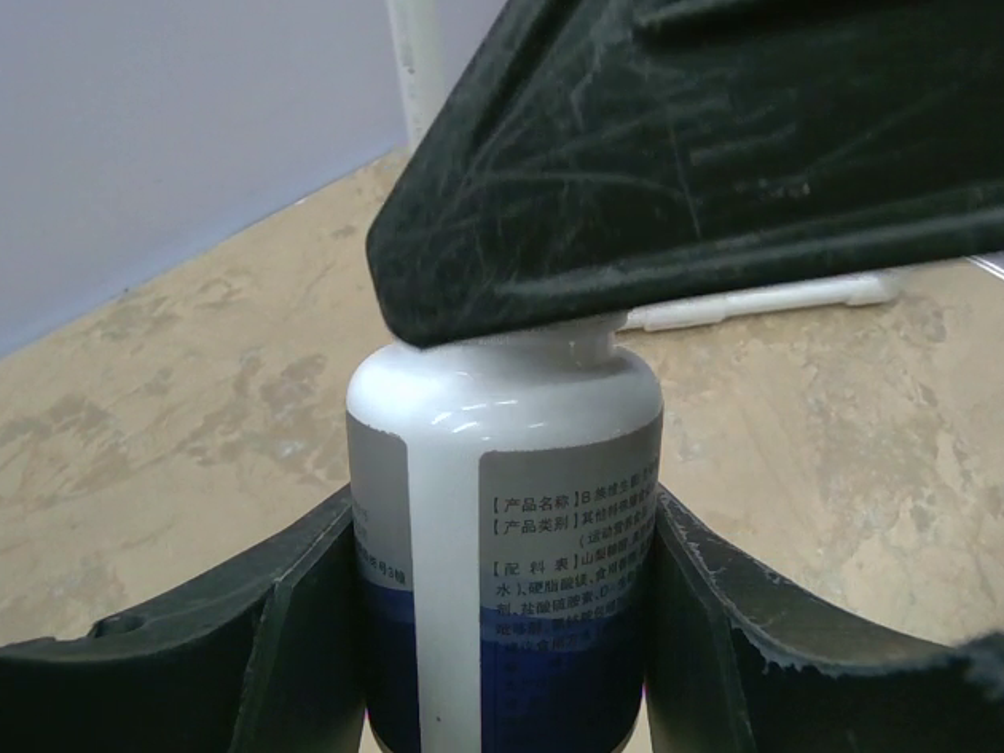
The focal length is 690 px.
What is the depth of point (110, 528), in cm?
48.1
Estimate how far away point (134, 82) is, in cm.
54.2
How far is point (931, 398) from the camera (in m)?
0.556
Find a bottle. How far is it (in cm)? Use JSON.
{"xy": [505, 425], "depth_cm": 8.9}
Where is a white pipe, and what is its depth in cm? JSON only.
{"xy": [416, 19], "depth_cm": 35.4}
